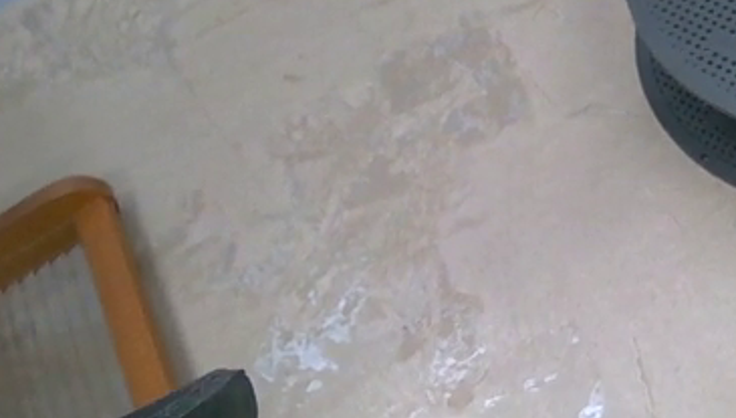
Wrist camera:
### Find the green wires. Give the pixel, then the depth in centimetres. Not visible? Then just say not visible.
not visible

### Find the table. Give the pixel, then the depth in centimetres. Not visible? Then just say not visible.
488,148, 45.6 cm

